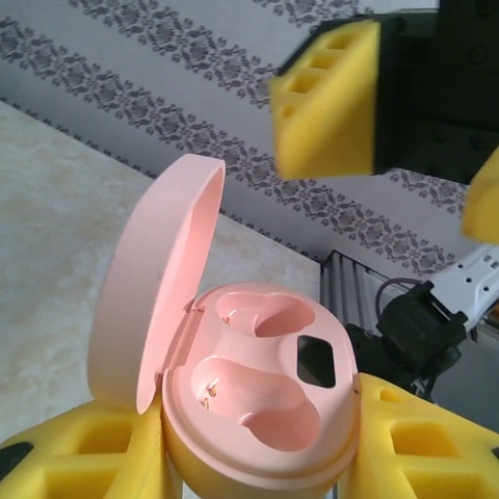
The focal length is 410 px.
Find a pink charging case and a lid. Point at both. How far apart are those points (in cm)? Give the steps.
Pink charging case: pixel (304, 434), depth ≈ 7.6 cm
Lid: pixel (154, 274), depth ≈ 5.9 cm
Difference across the image ≈ 3.9 cm
Depth difference = 7.6 − 5.9 = 1.7 cm
Straight-line distance = √(difference across the image² + depth difference²) = √(3.9² + 1.7²) = 4.3 cm
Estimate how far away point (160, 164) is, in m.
0.75
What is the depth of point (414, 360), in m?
0.43
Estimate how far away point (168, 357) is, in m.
0.08
